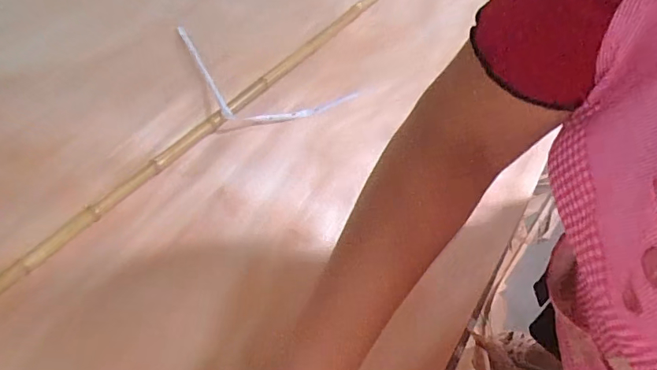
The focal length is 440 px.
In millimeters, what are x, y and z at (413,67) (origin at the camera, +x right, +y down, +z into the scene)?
(131, -182, 678)

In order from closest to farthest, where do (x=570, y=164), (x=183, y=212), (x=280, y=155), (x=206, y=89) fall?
(x=570, y=164) < (x=183, y=212) < (x=280, y=155) < (x=206, y=89)

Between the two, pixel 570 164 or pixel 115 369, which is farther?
pixel 115 369

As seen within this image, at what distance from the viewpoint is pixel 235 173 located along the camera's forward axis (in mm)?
560

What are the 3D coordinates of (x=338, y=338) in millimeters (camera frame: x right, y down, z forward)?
(7, 113, 323)

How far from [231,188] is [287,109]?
0.486 ft

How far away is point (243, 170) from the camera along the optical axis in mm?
563

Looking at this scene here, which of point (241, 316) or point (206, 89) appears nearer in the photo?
point (241, 316)

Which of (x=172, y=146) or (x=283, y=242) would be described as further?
(x=172, y=146)

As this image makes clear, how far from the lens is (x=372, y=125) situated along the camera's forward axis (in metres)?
0.600

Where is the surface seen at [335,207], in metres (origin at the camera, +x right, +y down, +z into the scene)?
(0.009, 0.026, 0.511)

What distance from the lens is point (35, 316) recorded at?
45.3 cm

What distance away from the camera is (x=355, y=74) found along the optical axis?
66.8 cm

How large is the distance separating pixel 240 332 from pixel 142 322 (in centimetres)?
10.2

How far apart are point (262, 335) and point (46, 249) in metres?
0.276

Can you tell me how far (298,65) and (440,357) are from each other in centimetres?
45.0

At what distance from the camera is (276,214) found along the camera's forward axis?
1.682ft

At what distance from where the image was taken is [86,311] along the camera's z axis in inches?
17.75

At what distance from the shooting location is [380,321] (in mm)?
318

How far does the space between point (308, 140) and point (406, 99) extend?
0.154 metres

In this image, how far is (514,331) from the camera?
1.205m

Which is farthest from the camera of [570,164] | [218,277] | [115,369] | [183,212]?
[183,212]

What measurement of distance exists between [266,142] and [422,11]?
39.4 centimetres
